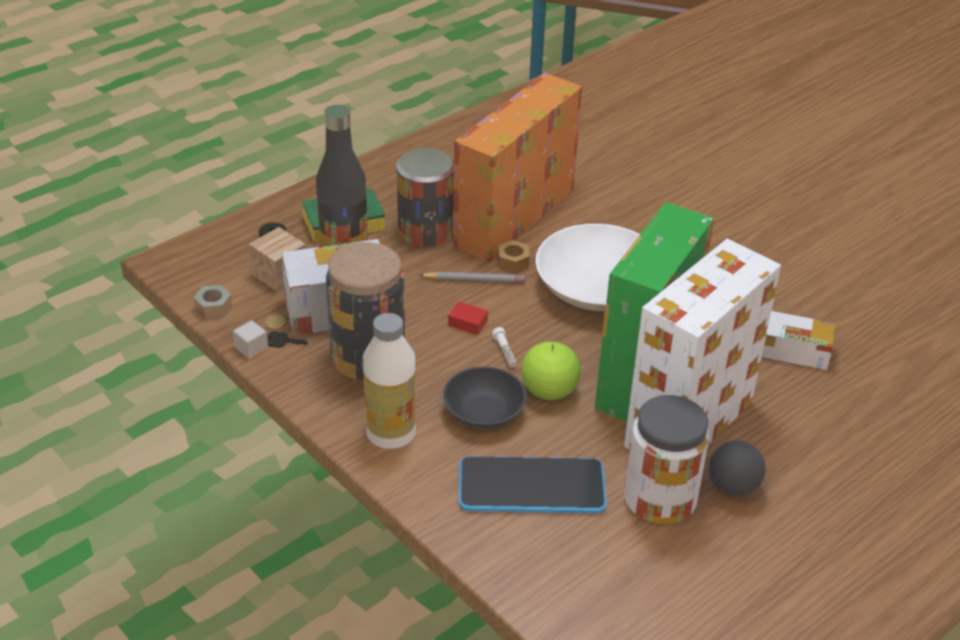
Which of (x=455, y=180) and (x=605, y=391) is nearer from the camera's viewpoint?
(x=605, y=391)

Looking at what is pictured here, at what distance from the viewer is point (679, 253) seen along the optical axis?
1.432 metres

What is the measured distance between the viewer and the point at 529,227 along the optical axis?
5.866 feet

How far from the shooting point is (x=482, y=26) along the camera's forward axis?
11.813 ft

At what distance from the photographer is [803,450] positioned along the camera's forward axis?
1.492m

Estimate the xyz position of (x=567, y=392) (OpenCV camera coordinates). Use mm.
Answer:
(98, 81, 1519)

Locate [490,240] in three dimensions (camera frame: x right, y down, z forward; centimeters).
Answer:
(1.3, -10.0, 170.7)

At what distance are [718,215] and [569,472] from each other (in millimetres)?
532

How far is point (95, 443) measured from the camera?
2411mm

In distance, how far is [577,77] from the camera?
6.845 feet

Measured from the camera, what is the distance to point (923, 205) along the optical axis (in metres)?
1.850

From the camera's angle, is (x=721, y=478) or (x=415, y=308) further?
(x=415, y=308)

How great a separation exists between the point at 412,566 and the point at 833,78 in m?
1.026

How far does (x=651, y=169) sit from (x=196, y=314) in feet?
2.200

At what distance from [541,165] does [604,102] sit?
1.093ft

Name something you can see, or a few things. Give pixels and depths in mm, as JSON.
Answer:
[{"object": "can", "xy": [425, 197], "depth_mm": 1695}, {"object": "cube", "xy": [250, 339], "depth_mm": 1568}]

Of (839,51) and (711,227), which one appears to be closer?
(711,227)

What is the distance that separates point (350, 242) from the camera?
1.655 m
